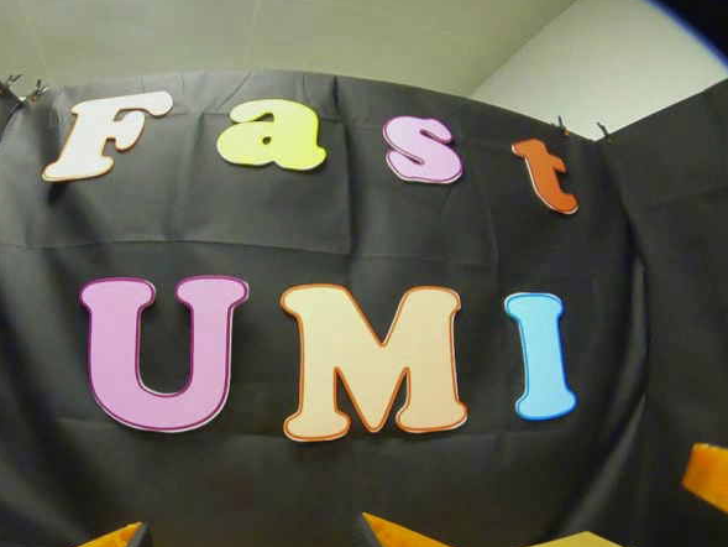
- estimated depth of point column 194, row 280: 67 centimeters
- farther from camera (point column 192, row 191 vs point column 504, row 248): point column 504, row 248
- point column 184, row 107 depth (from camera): 87 centimeters
